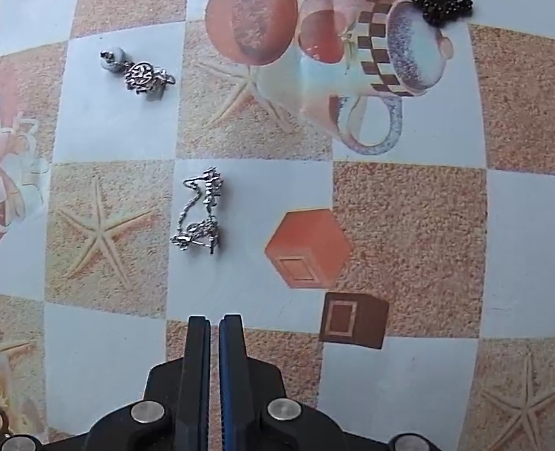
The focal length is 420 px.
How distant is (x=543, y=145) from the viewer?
15.0 cm

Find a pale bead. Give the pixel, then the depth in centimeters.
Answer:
(113, 61), 16.7 centimeters

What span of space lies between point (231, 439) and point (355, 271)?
0.095 meters

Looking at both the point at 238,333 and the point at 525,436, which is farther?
the point at 525,436

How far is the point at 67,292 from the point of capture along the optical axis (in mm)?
169

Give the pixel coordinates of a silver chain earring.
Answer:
[198,220]

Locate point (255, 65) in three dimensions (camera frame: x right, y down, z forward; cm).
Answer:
(-0.8, -6.7, 16.5)

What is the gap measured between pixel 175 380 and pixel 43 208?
0.127 meters

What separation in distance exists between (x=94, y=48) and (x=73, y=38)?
0.054ft

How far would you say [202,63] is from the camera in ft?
0.552

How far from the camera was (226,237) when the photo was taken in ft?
0.533

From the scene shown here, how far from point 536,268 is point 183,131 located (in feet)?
0.522

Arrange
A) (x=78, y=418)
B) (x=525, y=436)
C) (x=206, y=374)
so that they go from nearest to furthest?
(x=206, y=374)
(x=525, y=436)
(x=78, y=418)

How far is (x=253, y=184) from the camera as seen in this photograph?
0.534 feet

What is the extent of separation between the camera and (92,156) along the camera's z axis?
0.171m

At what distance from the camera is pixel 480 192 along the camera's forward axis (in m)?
0.153

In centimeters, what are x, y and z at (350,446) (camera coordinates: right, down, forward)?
(1.6, 4.4, 7.5)

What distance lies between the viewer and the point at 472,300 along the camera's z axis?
151 mm

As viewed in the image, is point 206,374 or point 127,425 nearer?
point 127,425
